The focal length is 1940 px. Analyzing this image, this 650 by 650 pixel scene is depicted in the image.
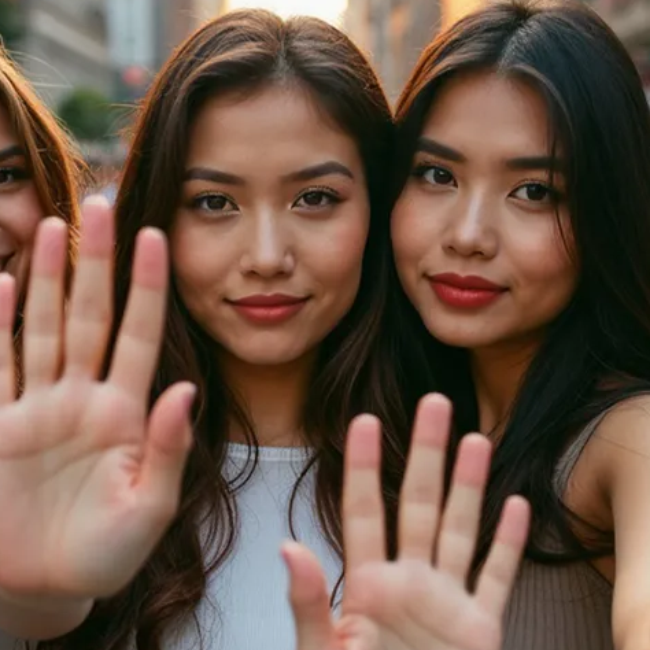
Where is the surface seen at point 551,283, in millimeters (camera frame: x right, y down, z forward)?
(324, -60, 2788)

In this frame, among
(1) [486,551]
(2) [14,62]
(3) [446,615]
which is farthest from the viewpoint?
(2) [14,62]

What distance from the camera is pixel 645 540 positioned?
2433 mm

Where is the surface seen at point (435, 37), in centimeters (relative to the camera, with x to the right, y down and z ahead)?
(17, -45, 304)

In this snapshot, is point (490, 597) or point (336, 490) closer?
point (490, 597)

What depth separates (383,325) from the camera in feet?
9.69

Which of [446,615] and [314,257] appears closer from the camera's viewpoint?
[446,615]

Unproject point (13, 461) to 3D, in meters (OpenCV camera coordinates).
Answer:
(-0.37, 0.16, 2.28)

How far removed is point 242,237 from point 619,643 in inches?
31.3

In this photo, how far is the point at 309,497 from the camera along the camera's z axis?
2.82 meters

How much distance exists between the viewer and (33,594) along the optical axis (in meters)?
2.30

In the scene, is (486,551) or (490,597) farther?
(486,551)

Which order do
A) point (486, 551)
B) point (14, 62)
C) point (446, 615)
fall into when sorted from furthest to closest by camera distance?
point (14, 62) > point (486, 551) > point (446, 615)

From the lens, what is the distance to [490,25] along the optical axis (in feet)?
9.39

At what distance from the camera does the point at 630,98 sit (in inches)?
112

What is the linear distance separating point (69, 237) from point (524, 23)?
2.77 ft

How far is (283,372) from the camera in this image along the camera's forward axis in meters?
2.92

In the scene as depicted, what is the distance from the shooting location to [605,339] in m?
2.82

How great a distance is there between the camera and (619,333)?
111 inches

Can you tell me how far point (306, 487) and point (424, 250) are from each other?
386 millimetres

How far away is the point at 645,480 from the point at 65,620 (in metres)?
0.77

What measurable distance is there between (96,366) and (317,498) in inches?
23.7

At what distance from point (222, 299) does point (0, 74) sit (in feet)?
1.90
